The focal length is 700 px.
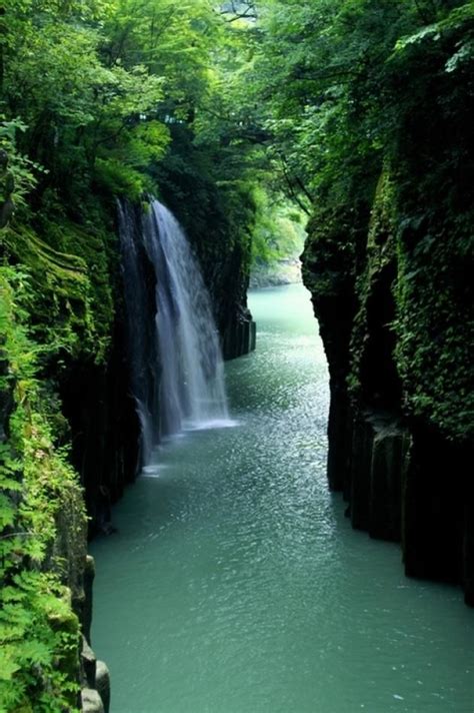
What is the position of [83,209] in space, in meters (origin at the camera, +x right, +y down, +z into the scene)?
(-3.10, -2.96, 14.23)

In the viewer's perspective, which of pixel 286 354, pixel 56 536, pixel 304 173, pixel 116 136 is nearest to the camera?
pixel 56 536

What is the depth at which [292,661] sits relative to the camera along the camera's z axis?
30.2 feet

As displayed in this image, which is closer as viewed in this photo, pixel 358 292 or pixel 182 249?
pixel 358 292

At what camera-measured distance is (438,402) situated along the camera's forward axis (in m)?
9.70

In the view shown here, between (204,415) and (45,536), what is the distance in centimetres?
1762

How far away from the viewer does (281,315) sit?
167 ft

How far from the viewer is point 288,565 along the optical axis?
11859 mm

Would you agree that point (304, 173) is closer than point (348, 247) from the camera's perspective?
No

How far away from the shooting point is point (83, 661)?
572cm

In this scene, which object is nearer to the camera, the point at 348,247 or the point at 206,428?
the point at 348,247

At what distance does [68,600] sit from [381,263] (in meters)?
8.72

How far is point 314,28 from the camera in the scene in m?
12.5

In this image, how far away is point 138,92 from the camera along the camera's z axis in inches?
598

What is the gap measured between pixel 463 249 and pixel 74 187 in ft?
26.7

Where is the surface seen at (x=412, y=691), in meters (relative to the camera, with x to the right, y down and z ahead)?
(2.14, 4.08, 8.59)

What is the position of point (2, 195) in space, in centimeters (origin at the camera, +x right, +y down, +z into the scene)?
(-208, -142, 625)

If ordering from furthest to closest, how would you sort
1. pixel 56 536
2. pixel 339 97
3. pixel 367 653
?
pixel 339 97
pixel 367 653
pixel 56 536

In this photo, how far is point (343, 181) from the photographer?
14422mm

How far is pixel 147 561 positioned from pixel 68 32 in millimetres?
9301

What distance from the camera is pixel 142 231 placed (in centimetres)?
1922

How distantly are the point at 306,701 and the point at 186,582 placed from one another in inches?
131

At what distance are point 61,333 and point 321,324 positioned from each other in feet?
22.3
